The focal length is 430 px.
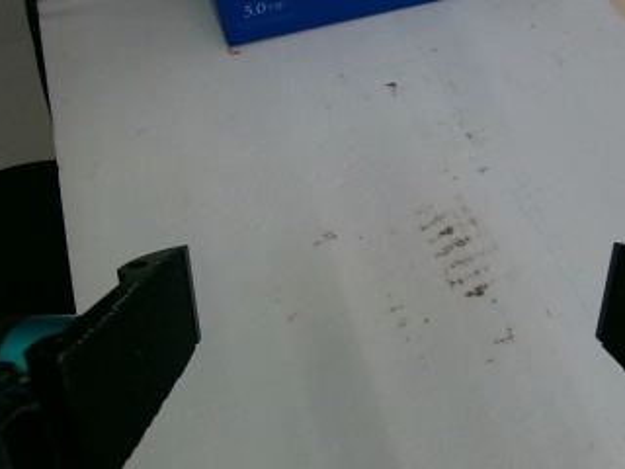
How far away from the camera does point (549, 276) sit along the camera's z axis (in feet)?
0.88

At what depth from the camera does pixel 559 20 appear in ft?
1.20

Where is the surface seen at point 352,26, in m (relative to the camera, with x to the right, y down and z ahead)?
(0.036, -0.182, 0.368)

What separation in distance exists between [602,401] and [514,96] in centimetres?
23.2

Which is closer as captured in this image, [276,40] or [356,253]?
[356,253]

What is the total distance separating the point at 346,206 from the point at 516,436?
0.17 m

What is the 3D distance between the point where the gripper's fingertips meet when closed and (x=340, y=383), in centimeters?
15.7

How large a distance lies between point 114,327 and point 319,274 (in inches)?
8.12

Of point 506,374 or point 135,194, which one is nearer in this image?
point 506,374

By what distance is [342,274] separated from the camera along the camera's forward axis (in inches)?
10.77

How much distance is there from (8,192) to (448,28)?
422 mm

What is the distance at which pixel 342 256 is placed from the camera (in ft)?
0.91

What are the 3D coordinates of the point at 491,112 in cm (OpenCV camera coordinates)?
(14.2, -9.7, 32.4)

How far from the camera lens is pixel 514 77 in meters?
0.34

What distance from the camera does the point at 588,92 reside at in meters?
0.33

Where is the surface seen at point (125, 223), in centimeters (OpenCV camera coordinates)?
(-12.3, -0.7, 29.4)

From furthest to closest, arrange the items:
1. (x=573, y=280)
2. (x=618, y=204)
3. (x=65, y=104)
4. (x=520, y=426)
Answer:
(x=65, y=104), (x=618, y=204), (x=573, y=280), (x=520, y=426)

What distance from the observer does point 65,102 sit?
34.1 centimetres

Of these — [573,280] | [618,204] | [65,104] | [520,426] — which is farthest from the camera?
[65,104]

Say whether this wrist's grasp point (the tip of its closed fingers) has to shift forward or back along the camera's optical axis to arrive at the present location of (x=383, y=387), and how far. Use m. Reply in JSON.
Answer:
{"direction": "forward", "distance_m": 0.133}

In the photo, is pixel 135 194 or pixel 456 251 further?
pixel 135 194

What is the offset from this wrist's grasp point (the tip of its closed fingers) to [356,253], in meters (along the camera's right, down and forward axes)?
(0.010, 0.006, 0.168)

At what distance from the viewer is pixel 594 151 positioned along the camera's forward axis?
307 millimetres

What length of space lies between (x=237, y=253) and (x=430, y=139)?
0.541 feet

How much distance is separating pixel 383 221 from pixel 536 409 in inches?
5.78

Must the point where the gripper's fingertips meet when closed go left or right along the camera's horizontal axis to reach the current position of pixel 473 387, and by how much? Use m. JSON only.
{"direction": "right", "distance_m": 0.076}

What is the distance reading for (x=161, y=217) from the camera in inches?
11.62
